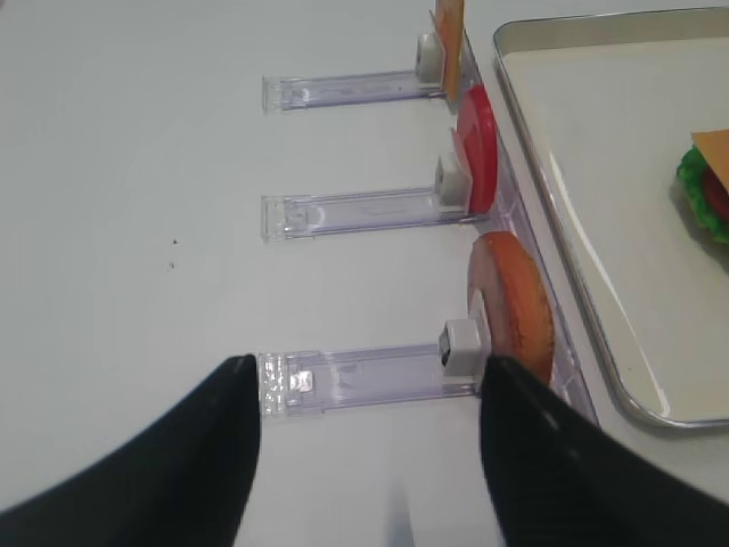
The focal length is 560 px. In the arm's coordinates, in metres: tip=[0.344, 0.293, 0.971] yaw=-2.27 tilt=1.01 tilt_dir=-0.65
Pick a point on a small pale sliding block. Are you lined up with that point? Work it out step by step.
Small pale sliding block: at (461, 345)
Going straight down, the gripper lands at: (392, 539)
Error right in the picture ≈ 0.040 m
Error up in the picture ≈ 0.083 m
Picture right, in the arm's axes = (cos(yaw), sin(yaw)) = (cos(-2.27), sin(-2.27)) = (-0.644, -0.765)
Picture up, in the arm's axes = (-sin(yaw), cos(yaw)) = (0.765, -0.644)
Move = error right × picture right + error up × picture up = 0.040 × (-0.644, -0.765) + 0.083 × (0.765, -0.644) = (0.038, -0.084) m
New position = tip + move = (0.344, 0.293) + (0.038, -0.084) = (0.382, 0.209) m
Length of the move = √(0.038² + (-0.084)²) = 0.092 m
Lined up (within 0.02 m)? 0.092 ≥ 0.02, so no
